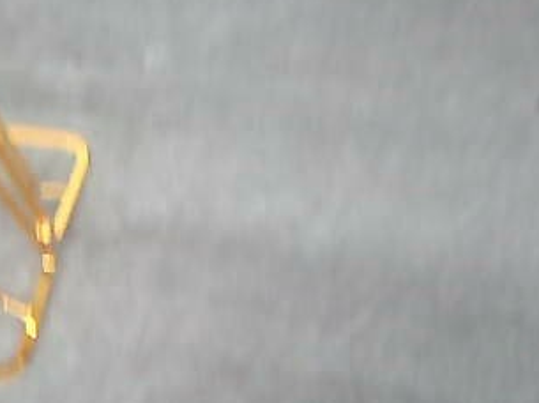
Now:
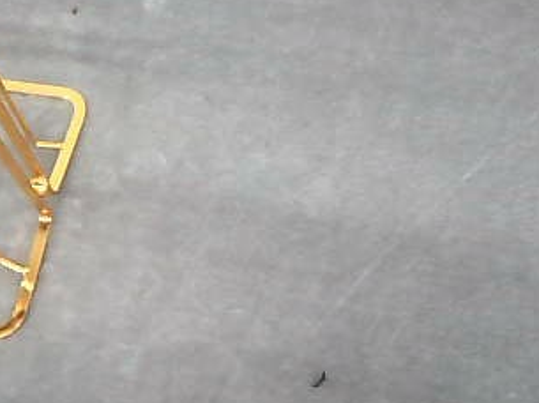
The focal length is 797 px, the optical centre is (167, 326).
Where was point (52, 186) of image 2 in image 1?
[55, 231]
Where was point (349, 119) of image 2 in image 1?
[345, 165]
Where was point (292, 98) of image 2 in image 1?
[290, 144]
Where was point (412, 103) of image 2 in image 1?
[407, 149]
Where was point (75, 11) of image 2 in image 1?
[78, 62]
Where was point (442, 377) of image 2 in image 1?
out of view
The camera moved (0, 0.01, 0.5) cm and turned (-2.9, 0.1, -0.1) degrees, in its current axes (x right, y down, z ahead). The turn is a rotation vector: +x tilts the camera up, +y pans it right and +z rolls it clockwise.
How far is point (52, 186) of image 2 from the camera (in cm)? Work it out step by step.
Match in image 1: (55, 231)
Lens distortion: small
Corrected for the turn = (55, 231) rotated by (2.9, -0.1, 0.1) degrees = (53, 190)
Shift in y = 190 - 186 = 4 px, too small to triangulate
Estimated depth: about 36.2 cm
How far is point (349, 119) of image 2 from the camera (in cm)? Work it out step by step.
Match in image 1: (345, 165)
Lens distortion: small
Corrected for the turn = (345, 165) rotated by (2.9, -0.1, 0.1) degrees = (346, 123)
Shift in y = 123 - 119 = 4 px, too small to triangulate
Estimated depth: about 35.8 cm
